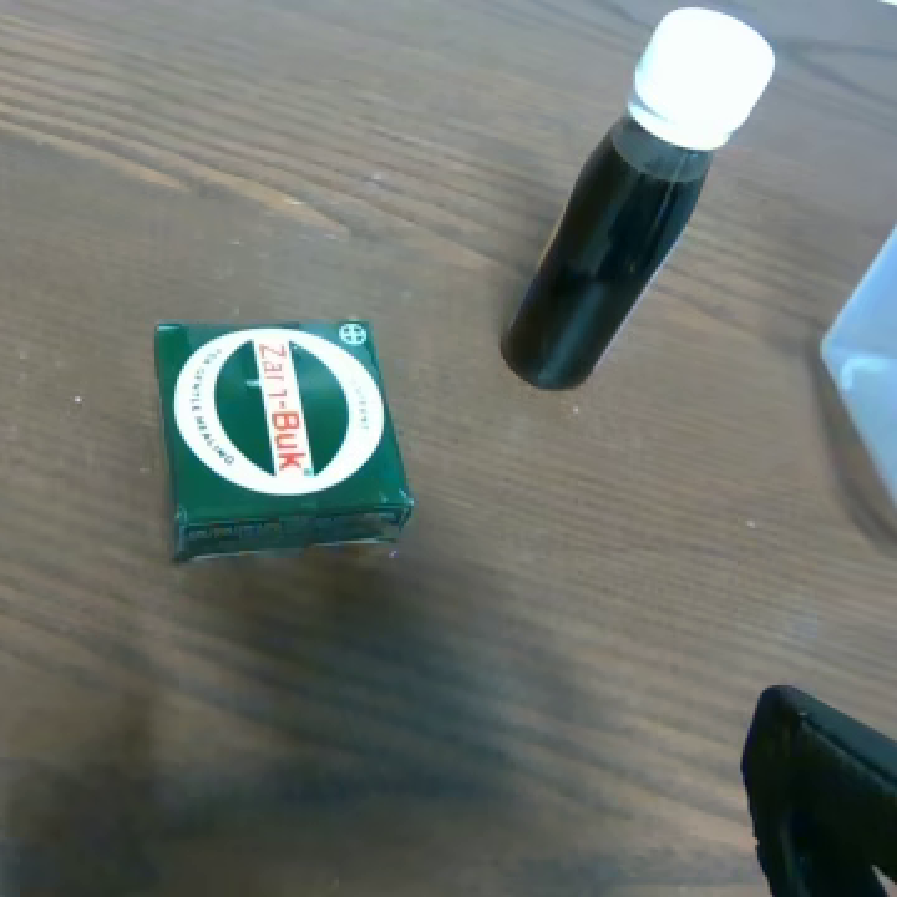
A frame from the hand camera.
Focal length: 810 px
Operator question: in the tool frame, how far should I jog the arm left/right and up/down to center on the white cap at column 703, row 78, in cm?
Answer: The gripper should go 8.7 centimetres right and 6.7 centimetres up.
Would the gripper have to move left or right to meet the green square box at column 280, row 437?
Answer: I'm going with left.
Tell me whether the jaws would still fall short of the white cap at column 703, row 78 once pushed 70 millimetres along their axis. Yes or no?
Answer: yes
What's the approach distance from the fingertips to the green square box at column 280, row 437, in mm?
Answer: 120 millimetres more.
